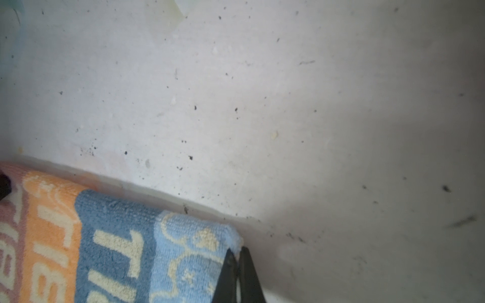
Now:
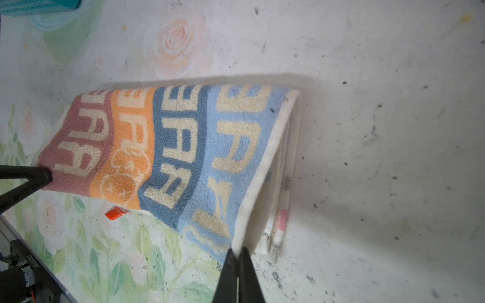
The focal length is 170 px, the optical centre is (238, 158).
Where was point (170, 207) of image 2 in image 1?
out of view
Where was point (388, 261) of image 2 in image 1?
out of view
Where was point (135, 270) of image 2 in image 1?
out of view
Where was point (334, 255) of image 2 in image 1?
out of view
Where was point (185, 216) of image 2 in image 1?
out of view
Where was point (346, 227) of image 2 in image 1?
out of view
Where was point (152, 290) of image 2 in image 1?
out of view
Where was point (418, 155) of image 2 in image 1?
out of view
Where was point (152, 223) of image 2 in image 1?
out of view
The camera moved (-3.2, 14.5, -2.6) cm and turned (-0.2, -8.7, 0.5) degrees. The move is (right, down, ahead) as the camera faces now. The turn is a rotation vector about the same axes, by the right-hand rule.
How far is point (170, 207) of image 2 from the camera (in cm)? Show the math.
Same point in image 1: out of view, so can't triangulate
Estimated depth ≈ 14.8 cm
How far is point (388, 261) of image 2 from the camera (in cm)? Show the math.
Same point in image 1: out of view, so can't triangulate
Estimated depth ≈ 11.0 cm
